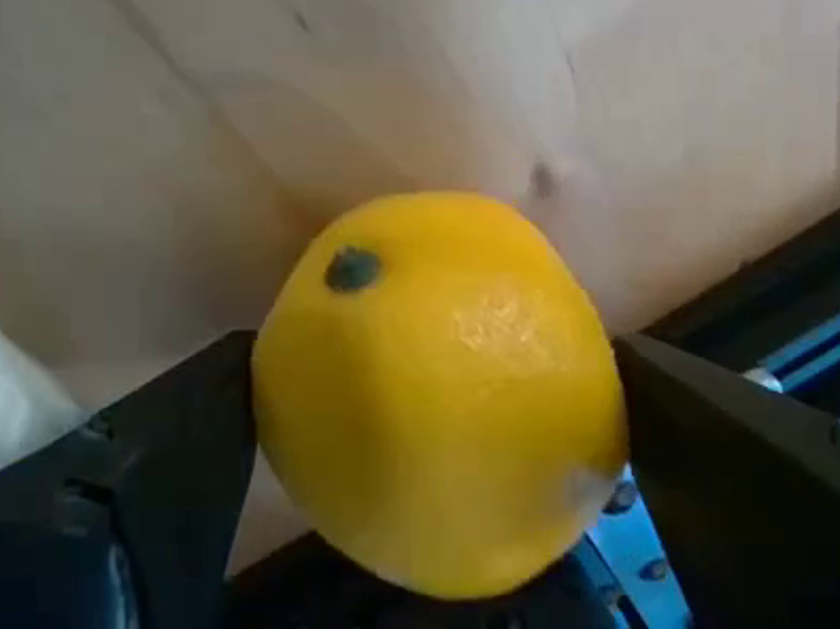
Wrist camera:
Query: Determine how far the end effector tips are from the lemon. Tell me briefly.
Result: approx 30mm
